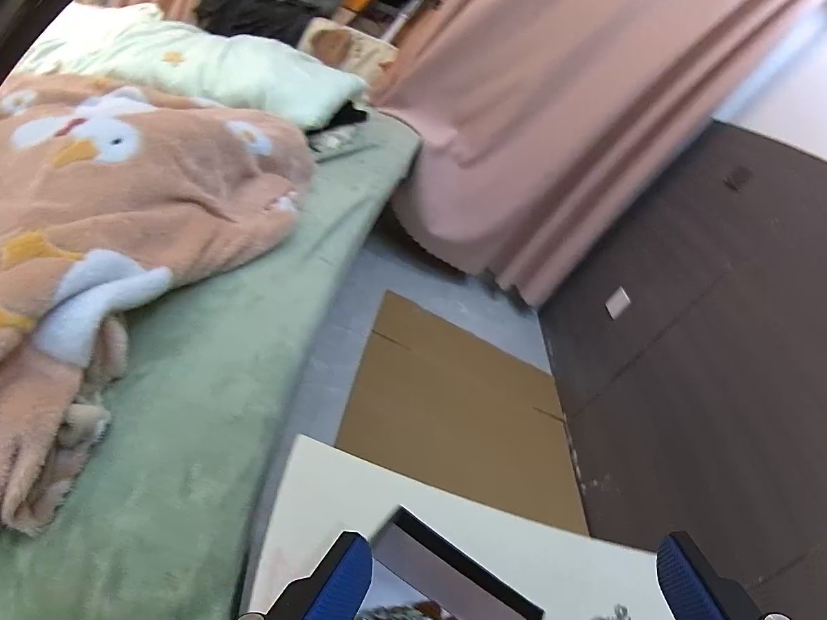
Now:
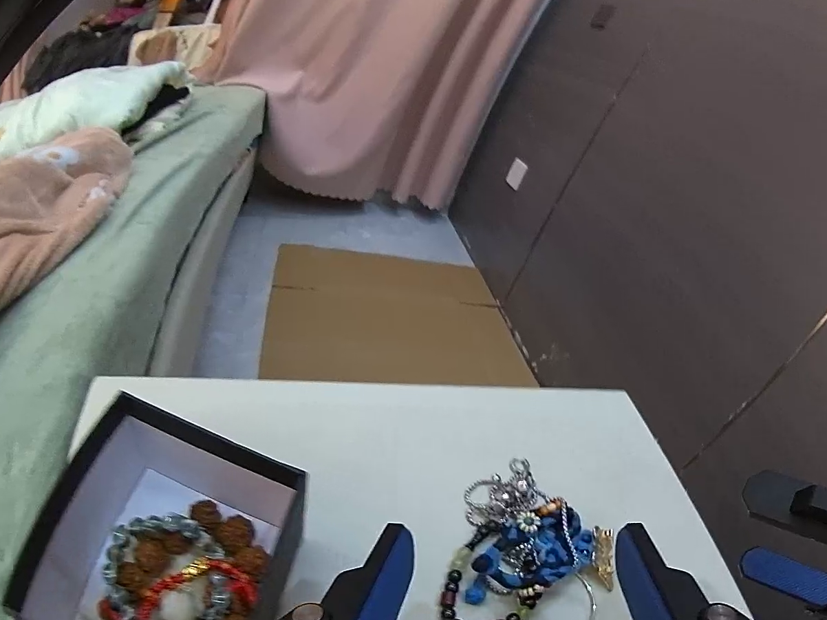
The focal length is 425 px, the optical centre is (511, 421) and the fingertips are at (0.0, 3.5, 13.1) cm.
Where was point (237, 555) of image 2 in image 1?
out of view
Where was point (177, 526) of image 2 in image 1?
out of view
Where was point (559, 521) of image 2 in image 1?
out of view
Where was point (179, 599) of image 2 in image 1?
out of view
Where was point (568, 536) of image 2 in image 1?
out of view
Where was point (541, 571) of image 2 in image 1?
out of view
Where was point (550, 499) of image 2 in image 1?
out of view
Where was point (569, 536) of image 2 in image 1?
out of view
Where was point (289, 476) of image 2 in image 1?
[529, 611]
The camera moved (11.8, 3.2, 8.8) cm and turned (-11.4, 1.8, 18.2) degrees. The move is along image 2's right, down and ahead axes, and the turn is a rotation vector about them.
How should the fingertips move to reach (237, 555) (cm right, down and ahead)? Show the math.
Same point in image 1: out of view, so can't triangulate
Depth ≈ 15.3 cm
Right of the camera ≈ -12.1 cm
Down from the camera ≈ 6.0 cm
Offset = (right, down, depth) − fingertips = (-12.1, 6.0, 15.3) − (0.0, 3.5, 13.1) = (-12.1, 2.5, 2.2) cm
Between the fingers? no
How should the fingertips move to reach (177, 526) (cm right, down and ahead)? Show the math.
Same point in image 1: out of view, so can't triangulate
Depth ≈ 13.8 cm
Right of the camera ≈ -14.5 cm
Down from the camera ≈ 4.6 cm
Offset = (right, down, depth) − fingertips = (-14.5, 4.6, 13.8) − (0.0, 3.5, 13.1) = (-14.5, 1.1, 0.7) cm
Between the fingers? no
